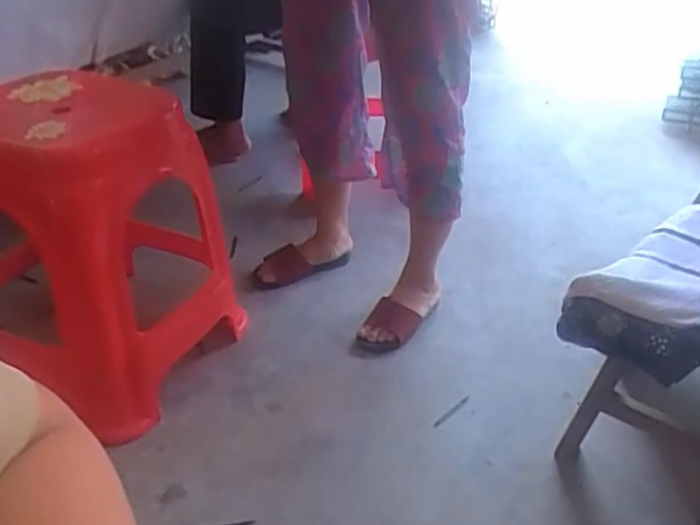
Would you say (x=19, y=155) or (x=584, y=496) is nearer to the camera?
(x=19, y=155)

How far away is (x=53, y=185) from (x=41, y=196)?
21 mm

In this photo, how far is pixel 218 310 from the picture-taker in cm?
116.6

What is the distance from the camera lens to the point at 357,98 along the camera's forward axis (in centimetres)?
111.6

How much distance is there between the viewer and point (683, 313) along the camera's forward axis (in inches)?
32.57

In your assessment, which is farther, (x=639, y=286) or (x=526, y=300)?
(x=526, y=300)

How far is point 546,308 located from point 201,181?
2.283ft

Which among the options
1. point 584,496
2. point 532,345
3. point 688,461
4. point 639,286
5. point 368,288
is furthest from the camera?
point 368,288

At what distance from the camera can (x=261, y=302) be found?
1.378 m

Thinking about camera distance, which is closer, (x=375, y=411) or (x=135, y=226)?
(x=375, y=411)

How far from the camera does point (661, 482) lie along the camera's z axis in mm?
1001

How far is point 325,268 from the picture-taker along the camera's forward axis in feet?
4.795

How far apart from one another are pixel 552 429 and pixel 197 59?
104.0 centimetres

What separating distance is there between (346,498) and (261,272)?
0.519 m

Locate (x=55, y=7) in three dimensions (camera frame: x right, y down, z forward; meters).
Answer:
(-0.448, -0.391, 1.120)

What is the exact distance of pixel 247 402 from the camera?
116.6cm

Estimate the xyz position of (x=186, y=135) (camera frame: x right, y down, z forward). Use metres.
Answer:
(-0.240, -0.188, 1.066)

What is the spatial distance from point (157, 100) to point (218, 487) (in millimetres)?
563

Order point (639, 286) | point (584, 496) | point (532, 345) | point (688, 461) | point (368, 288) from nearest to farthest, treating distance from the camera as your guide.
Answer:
1. point (639, 286)
2. point (688, 461)
3. point (584, 496)
4. point (532, 345)
5. point (368, 288)

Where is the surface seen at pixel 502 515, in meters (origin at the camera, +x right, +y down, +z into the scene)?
(0.222, 0.367, 0.998)

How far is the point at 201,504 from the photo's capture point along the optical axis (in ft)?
3.235

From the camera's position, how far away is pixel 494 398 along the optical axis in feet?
3.847

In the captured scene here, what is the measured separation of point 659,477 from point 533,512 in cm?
19.6
